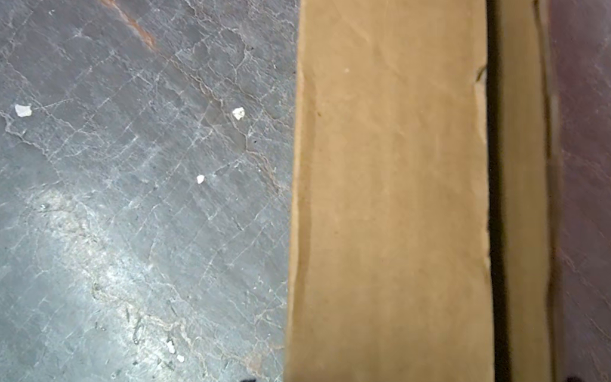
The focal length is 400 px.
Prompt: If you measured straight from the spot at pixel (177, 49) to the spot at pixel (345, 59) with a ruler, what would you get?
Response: The spot at pixel (177, 49) and the spot at pixel (345, 59) are 19.8cm apart.

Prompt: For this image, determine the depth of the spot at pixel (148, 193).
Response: The range from the camera to the spot at pixel (148, 193) is 26.4cm.

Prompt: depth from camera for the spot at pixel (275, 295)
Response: Measured from the camera, the spot at pixel (275, 295) is 25.5cm away.

